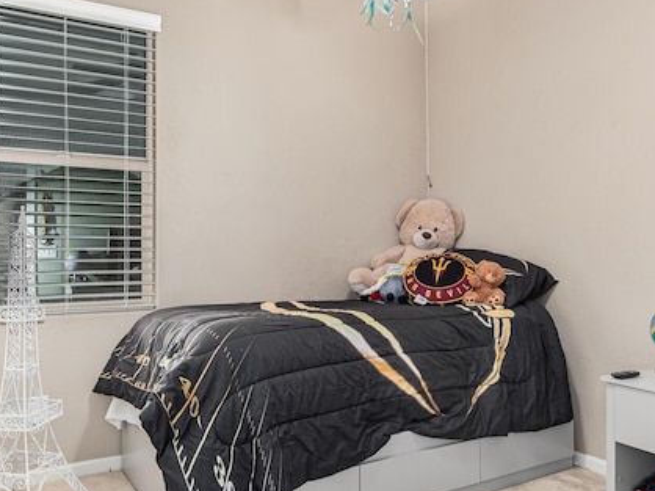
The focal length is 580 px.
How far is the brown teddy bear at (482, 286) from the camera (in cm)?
279.3
